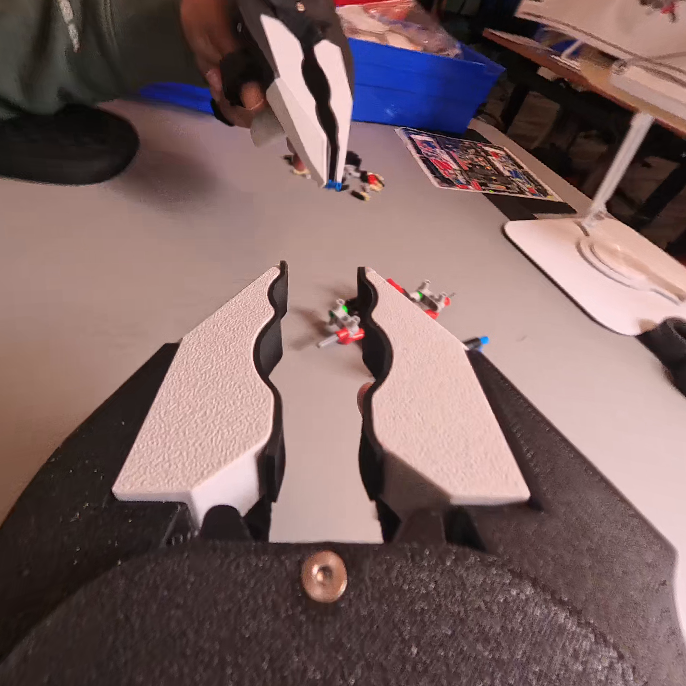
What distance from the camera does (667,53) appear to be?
12.37 inches

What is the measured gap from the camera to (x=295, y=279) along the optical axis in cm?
29.5

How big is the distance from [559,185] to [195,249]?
1.785 ft

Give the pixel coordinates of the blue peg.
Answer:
(333, 185)

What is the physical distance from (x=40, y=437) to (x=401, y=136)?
1.810ft

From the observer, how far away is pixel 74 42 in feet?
0.87

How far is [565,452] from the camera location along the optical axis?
0.243ft

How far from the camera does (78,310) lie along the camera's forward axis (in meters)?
0.23

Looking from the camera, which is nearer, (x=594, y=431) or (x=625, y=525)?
(x=625, y=525)

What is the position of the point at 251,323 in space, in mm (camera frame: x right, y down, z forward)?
(-25, -6, 101)

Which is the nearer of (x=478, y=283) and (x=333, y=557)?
(x=333, y=557)

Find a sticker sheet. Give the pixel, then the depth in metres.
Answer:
(474, 164), 0.539 metres

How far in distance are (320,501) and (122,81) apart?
1.151 feet

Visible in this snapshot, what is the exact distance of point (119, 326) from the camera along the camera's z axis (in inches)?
9.03

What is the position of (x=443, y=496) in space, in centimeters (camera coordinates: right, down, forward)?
(1.6, 2.4, 6.7)

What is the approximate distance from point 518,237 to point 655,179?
92.78 inches

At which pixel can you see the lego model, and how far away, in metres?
[347, 318], 0.258 metres

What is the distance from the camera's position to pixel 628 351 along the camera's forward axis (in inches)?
13.59

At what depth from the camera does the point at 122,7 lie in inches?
10.03

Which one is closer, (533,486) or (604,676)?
(604,676)
